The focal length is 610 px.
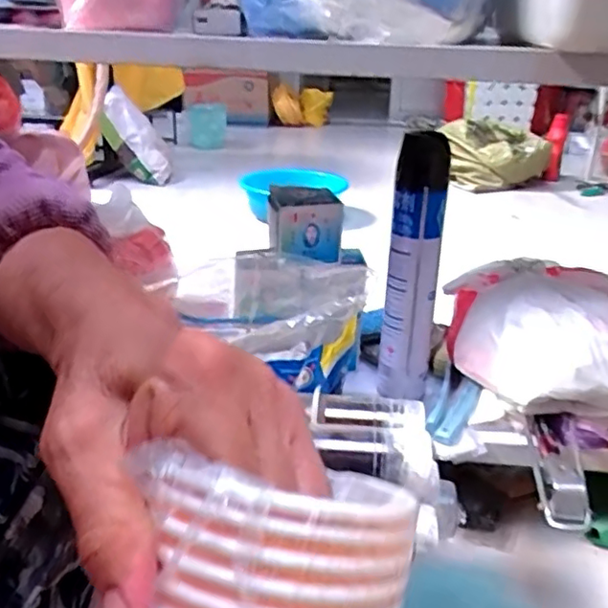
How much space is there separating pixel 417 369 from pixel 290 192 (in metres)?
0.292

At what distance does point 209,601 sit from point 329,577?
0.105ft

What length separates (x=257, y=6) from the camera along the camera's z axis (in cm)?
62.8

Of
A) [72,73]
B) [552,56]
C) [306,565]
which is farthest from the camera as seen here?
[72,73]

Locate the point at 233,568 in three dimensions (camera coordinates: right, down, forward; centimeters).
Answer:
(-1.8, 6.8, 15.9)

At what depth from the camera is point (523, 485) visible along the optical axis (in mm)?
851

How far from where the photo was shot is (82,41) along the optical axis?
0.594 meters

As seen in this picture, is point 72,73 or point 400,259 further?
point 72,73

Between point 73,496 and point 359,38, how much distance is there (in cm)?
53.8

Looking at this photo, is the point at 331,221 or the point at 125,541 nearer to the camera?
the point at 125,541

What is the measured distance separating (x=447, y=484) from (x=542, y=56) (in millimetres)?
435

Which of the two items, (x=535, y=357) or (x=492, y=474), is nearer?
(x=535, y=357)

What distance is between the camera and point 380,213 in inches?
93.22

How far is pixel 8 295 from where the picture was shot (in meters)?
0.261

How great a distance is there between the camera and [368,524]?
16.7cm

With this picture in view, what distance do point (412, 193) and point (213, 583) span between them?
0.622 metres

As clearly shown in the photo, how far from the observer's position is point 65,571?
0.334 metres

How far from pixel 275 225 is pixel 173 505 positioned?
0.645 meters

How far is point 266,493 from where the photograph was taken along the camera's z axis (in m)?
0.162

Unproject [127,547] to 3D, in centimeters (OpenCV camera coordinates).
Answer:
(-4.8, 6.6, 16.7)

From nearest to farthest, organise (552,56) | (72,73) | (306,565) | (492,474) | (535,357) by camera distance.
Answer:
1. (306,565)
2. (552,56)
3. (535,357)
4. (492,474)
5. (72,73)

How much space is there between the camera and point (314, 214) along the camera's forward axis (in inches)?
30.46

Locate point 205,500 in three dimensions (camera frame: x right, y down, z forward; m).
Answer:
(-0.027, 0.053, 0.166)
